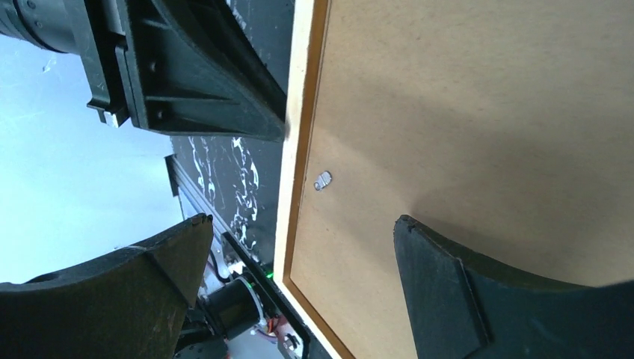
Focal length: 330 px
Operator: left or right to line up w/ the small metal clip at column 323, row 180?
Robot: Right.
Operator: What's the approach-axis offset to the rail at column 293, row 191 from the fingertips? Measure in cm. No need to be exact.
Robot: Around 6cm.
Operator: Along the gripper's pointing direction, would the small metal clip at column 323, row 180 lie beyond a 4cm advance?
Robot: Yes.
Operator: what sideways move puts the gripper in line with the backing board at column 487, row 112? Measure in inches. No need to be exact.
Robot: 3in right.
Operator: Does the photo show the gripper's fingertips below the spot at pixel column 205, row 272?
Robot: No.
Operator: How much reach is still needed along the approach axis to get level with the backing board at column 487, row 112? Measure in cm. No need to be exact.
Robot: Around 1cm.
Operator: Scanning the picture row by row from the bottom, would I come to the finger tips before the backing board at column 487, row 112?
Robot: Yes.
